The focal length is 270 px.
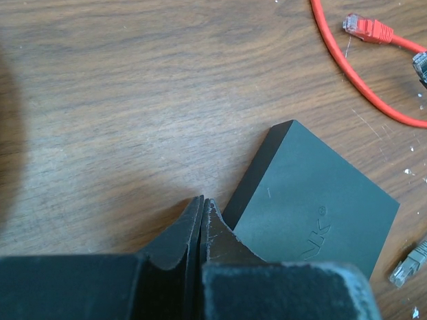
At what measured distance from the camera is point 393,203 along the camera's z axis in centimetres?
17.1

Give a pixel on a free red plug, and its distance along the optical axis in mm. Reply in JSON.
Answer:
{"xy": [366, 28], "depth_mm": 195}

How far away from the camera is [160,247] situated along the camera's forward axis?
82 mm

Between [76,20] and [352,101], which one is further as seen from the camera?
[352,101]

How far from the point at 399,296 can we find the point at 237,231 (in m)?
0.17

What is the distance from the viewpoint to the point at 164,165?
0.509 ft

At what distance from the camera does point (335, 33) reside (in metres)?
0.20

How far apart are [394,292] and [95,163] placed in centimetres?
23.8

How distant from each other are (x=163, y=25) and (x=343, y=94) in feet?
0.45

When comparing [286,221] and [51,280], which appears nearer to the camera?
[51,280]

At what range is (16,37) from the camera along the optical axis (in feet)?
0.45

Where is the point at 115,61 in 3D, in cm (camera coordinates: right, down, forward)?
(-5.5, -5.5, 15.0)

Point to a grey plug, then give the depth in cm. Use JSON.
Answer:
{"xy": [411, 262], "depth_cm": 20.4}

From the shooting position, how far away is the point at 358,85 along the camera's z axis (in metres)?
0.20

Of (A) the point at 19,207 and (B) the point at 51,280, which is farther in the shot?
(A) the point at 19,207

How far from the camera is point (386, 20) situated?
21.5cm

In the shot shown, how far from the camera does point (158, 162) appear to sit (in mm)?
154

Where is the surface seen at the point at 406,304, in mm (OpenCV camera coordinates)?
(155, 116, 208)
